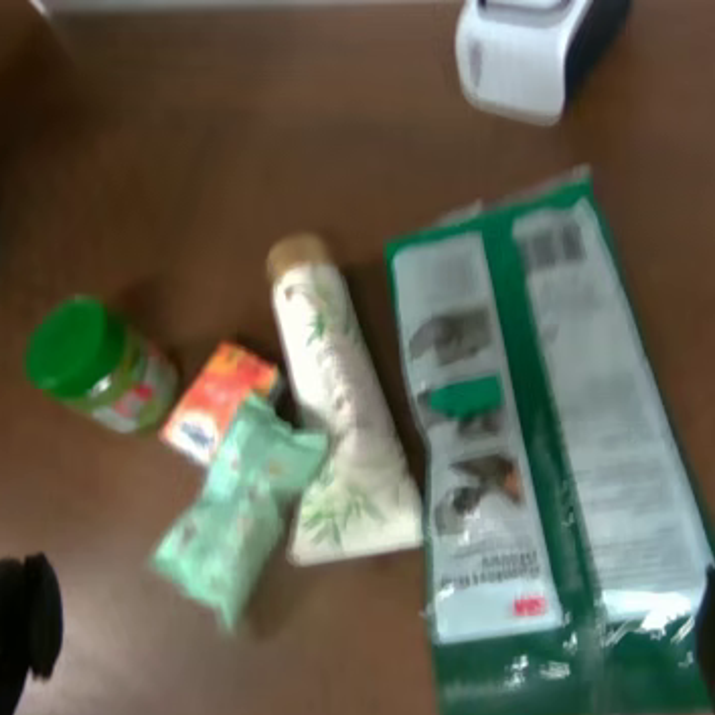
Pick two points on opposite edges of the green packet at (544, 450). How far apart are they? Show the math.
Physical span ≈ 12.2 cm
Endpoints: (428, 464), (674, 436)
Apparent span = √((674 - 428)² + (464 - 436)²) = 248 px
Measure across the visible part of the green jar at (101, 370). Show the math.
Physical span ≈ 6.2 cm
Endpoints: (75, 410), (129, 329)
Apparent span = √((129 - 75)² + (410 - 329)²) = 97 px
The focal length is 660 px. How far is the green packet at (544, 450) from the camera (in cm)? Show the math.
Depth = focal length · physical span / apparent span = 660 · 12.2 / 248 = 32.5 cm
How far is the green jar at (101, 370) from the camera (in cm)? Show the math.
Depth = focal length · physical span / apparent span = 660 · 6.2 / 97 = 42.2 cm
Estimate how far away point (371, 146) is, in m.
0.530
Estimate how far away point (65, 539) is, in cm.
45.8
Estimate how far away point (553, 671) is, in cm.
29.5
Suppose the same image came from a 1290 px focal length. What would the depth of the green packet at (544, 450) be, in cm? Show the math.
Depth = focal length · physical span / apparent span = 1290 · 12.2 / 248 = 63.5 cm
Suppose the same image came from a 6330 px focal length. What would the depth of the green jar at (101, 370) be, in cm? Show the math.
Depth = focal length · physical span / apparent span = 6330 · 6.2 / 97 = 404.6 cm
